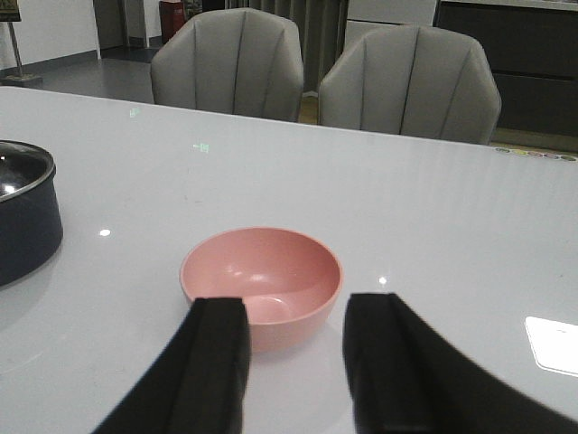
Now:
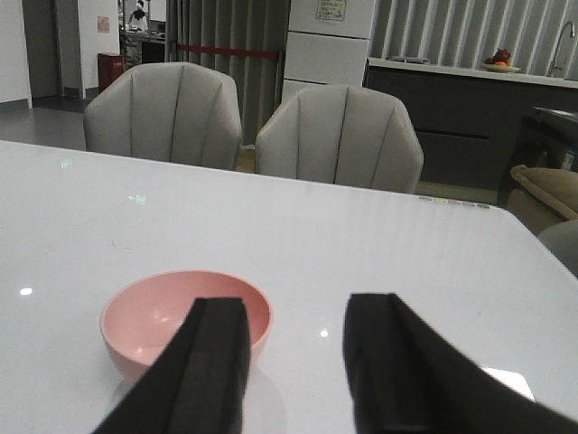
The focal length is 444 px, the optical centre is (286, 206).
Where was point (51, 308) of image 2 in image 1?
[132, 258]
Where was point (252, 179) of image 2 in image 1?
[313, 130]
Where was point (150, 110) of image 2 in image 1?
[213, 60]
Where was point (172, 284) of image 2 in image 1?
[242, 239]
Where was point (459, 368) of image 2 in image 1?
on the gripper
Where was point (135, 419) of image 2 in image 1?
on the gripper
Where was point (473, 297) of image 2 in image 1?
[554, 259]
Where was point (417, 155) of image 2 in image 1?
[494, 101]
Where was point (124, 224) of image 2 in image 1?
[193, 178]
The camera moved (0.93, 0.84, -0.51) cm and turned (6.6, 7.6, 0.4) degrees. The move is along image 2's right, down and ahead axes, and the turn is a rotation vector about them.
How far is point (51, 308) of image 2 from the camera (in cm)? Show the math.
Match in image 1: (132, 258)
Lens distortion: small
Corrected for the turn = (132, 258) rotated by (-6.6, -7.6, -0.4) degrees = (59, 317)
Shift in y = 317 - 308 = 9 px, too small to triangulate
Depth by eye ≈ 44.4 cm
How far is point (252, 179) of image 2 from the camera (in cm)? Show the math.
Match in image 1: (313, 130)
Lens distortion: small
Corrected for the turn = (313, 130) rotated by (-6.6, -7.6, -0.4) degrees = (254, 182)
Shift in y = 182 - 179 = 3 px, too small to triangulate
Depth by eye ≈ 90.1 cm
